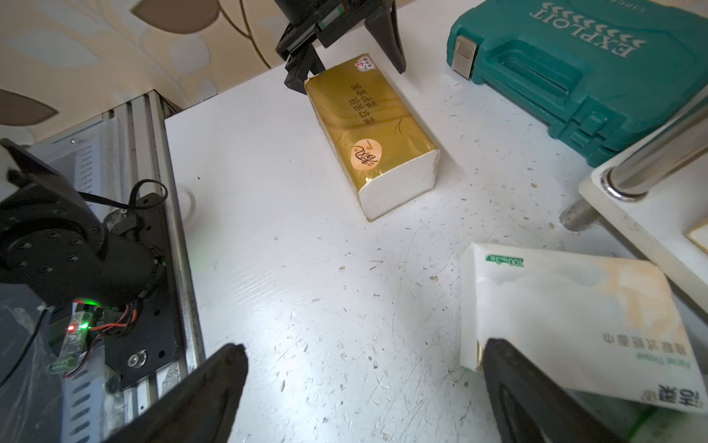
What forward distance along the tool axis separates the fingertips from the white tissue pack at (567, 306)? 0.070 m
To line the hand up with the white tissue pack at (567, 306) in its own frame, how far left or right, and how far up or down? right 0.148 m and down 0.044 m
